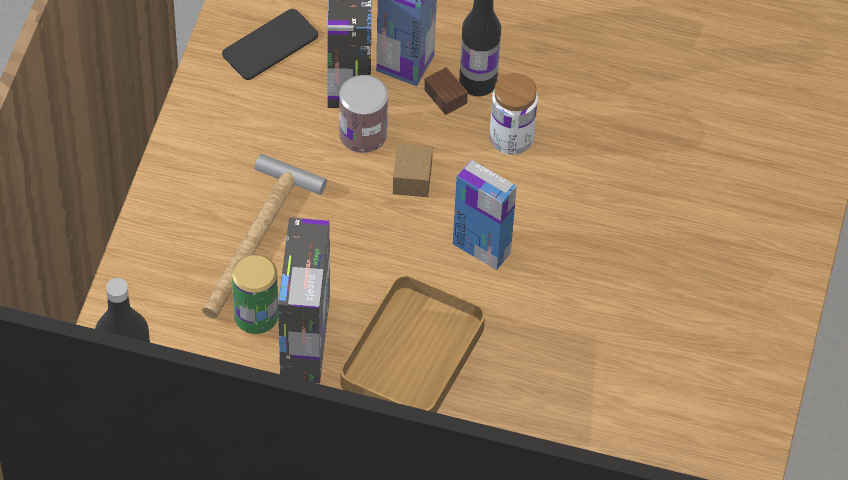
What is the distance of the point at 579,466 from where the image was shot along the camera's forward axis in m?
3.831

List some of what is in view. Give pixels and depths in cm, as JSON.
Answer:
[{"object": "box", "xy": [347, 43], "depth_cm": 455.2}, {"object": "hammer", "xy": [263, 220], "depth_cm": 453.8}]

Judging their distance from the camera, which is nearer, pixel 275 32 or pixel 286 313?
pixel 286 313

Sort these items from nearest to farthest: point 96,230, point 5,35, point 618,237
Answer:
1. point 618,237
2. point 96,230
3. point 5,35

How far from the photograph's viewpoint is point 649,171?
15.214ft

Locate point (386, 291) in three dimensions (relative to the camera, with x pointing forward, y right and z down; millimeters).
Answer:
(4461, -56, 76)

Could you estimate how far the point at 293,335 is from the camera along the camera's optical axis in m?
4.305

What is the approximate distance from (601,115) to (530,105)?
18.1 centimetres

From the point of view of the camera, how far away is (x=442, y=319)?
4.474 m

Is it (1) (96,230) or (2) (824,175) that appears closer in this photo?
(2) (824,175)

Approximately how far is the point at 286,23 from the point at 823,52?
85.4 centimetres

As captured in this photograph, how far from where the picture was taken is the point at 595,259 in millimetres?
4544

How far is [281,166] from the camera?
4.593 meters

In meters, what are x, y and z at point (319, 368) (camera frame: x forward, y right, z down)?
(4.374, -0.152, 0.187)

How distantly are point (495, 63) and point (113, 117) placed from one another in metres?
0.857

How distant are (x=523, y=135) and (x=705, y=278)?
357 millimetres

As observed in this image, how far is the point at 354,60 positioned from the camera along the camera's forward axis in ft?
15.051

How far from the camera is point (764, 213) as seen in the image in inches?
181.06
